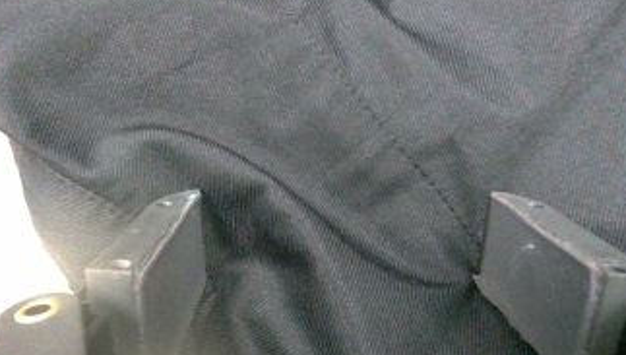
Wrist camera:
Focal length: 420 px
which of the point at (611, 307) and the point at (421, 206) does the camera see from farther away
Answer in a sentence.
That's the point at (421, 206).
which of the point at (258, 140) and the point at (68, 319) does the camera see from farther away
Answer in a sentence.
That's the point at (258, 140).
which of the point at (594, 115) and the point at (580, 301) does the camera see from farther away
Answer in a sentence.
That's the point at (594, 115).
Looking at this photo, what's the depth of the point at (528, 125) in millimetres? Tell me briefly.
134 millimeters.
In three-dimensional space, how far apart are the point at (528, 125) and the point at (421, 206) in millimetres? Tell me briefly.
Roughly 46 millimeters.
